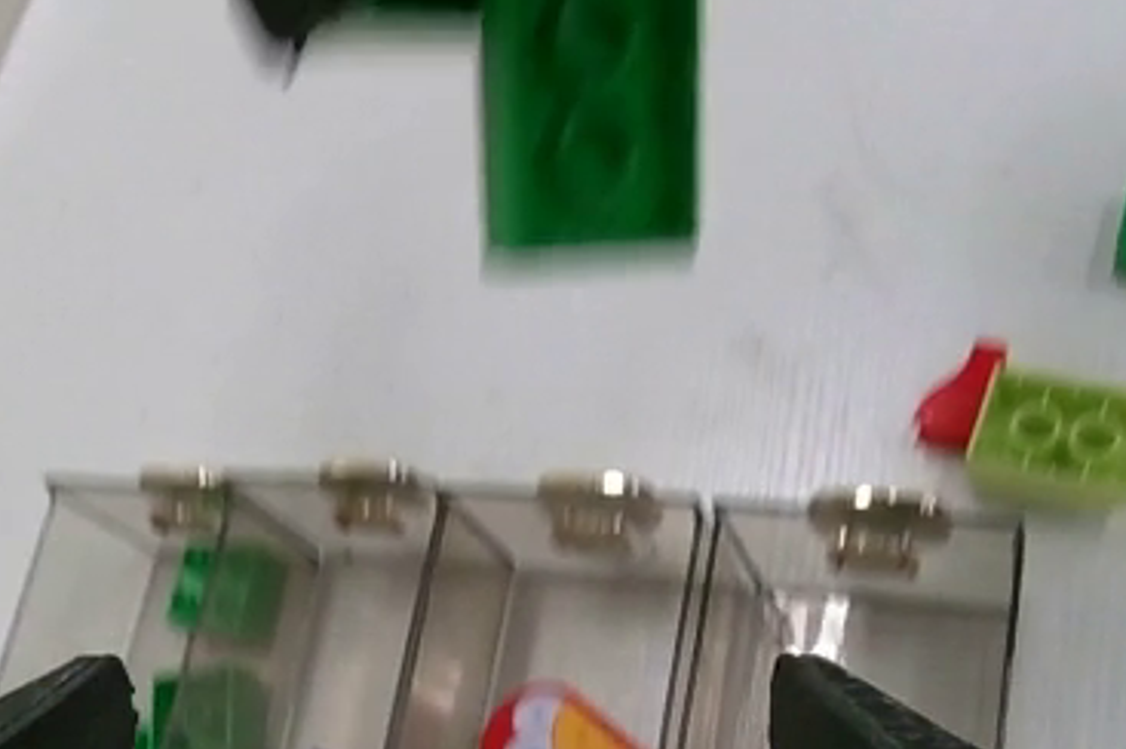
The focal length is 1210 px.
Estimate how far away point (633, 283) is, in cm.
44.6
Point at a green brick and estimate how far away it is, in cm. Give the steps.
Pixel: (1069, 443)
Edge pixels: (1053, 504), (1074, 383)
Size in pixels = √((1074 − 1053)² + (504 − 383)²) = 123 px
Real size ≈ 3.6 cm
Distance from the camera = focal length × real size / size in pixels = 1210 × 3.6 / 123 = 35.4 cm
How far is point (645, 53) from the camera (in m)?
0.16
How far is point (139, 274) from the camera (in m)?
0.55
